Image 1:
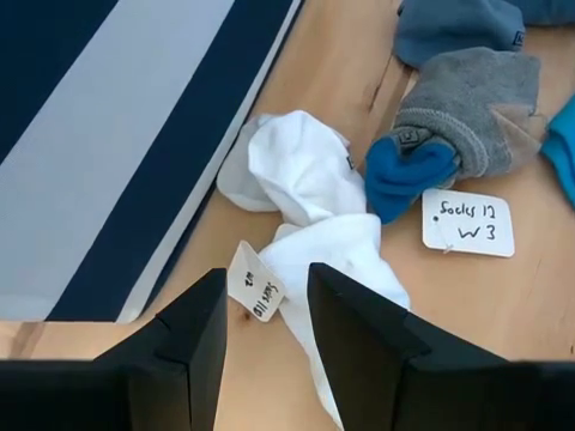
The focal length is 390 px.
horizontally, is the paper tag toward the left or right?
right

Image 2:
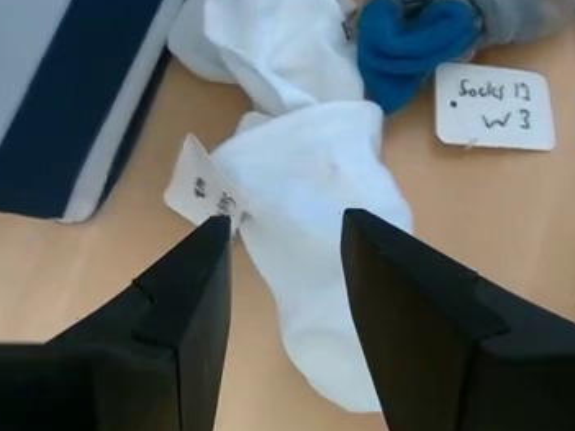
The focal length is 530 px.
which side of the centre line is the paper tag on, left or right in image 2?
right

